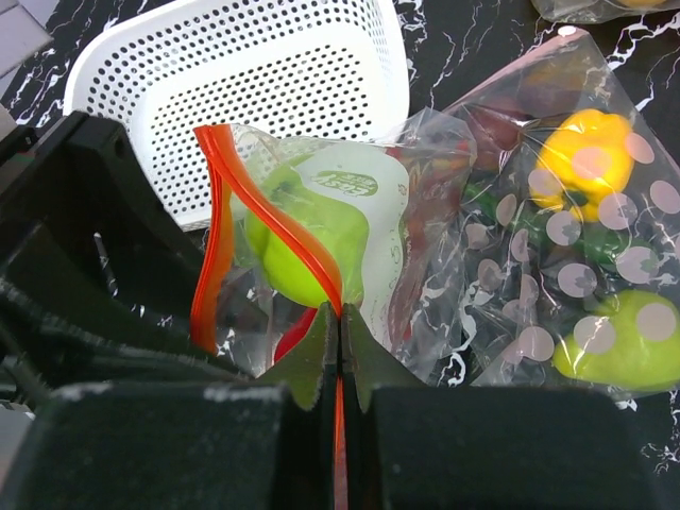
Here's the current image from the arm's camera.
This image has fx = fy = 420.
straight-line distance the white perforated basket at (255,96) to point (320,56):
0.086 meters
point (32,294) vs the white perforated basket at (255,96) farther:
the white perforated basket at (255,96)
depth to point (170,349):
0.161 meters
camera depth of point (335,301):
0.139 meters
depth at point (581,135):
0.329 meters
